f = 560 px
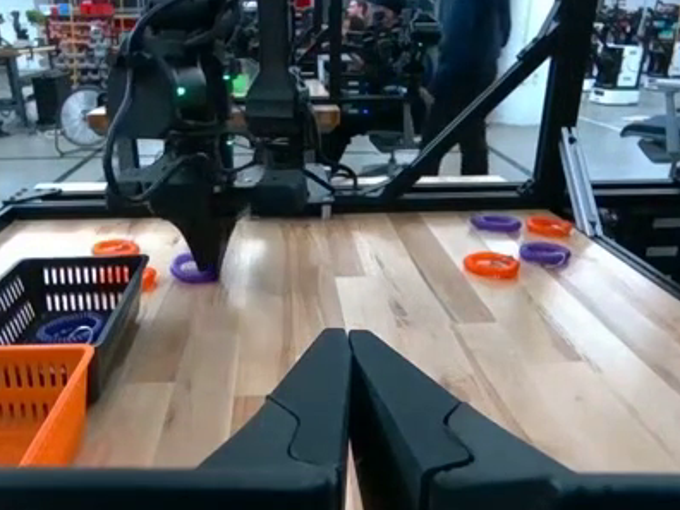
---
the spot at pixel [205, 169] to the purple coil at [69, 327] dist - 17.5 centimeters
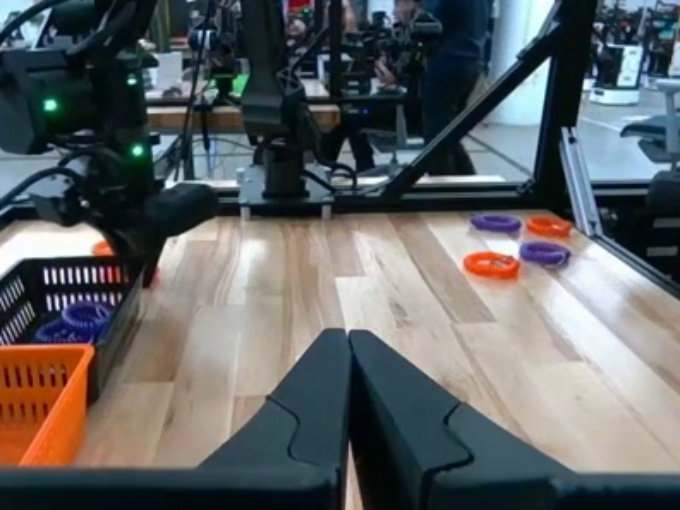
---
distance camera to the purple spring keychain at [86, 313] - 45.4 centimeters
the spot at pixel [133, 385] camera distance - 39.1 centimeters
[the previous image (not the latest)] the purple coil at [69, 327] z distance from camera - 44.9 centimeters
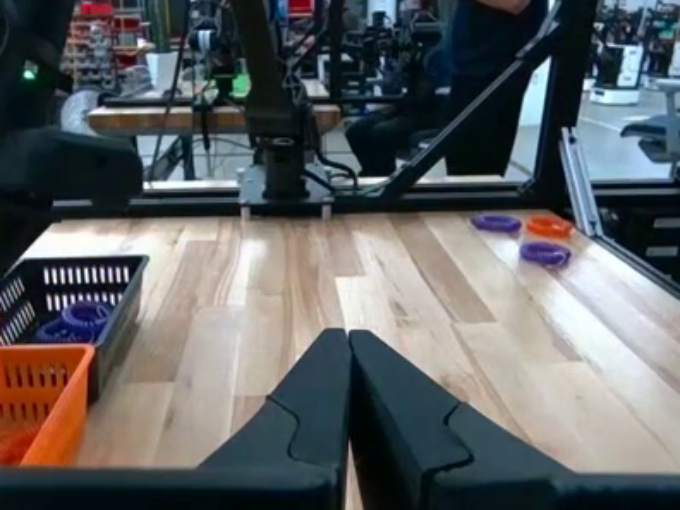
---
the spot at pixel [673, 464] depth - 33.6 centimeters
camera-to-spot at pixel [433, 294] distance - 53.9 centimeters
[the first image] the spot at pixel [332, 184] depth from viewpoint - 79.3 centimeters
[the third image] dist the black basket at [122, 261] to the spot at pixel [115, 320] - 8.2 centimeters
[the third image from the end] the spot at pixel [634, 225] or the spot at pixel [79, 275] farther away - the spot at pixel [634, 225]
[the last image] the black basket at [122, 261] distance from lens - 47.0 centimeters
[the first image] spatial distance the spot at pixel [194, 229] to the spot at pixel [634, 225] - 64.9 centimeters
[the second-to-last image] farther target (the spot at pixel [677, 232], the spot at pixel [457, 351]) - the spot at pixel [677, 232]
